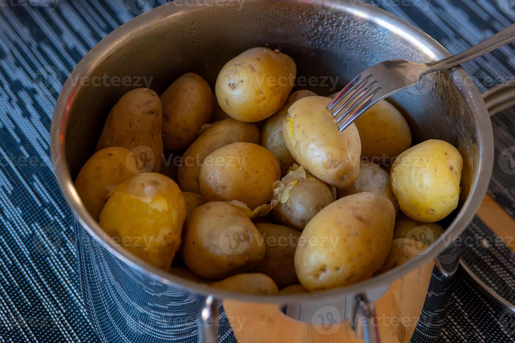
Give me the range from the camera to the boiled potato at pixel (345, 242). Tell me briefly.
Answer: Roughly 35.8 cm from the viewpoint.
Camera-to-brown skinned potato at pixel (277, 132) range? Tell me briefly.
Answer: Estimated at 44.7 cm.
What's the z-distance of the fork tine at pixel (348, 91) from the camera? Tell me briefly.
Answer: It's about 41.8 cm away.
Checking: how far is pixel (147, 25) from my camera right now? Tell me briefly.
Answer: Its depth is about 42.8 cm.
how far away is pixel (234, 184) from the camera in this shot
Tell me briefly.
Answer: Roughly 40.1 cm.
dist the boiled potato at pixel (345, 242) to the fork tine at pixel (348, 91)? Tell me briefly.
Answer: Somewhere around 10.2 cm.
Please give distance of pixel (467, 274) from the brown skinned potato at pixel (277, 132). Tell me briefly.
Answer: Best guess: 15.1 cm.
